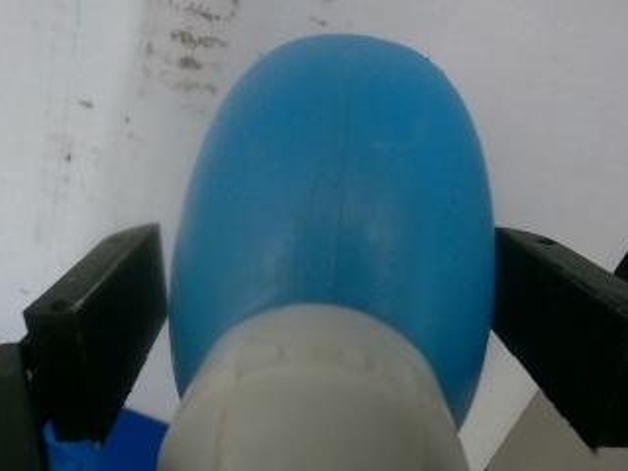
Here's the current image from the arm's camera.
closest to lens, the spot at 126,424 or the spot at 515,69 = spot at 515,69
closest to lens, the spot at 513,22 or the spot at 81,201 = spot at 513,22
the spot at 79,85 depth estimate (inches) = 8.3
depth of the spot at 163,50 (inches) = 8.1
estimated depth of the spot at 560,191 (inches) = 8.6
point-to-point distance the spot at 126,424–the spot at 515,69 (inches) = 11.7
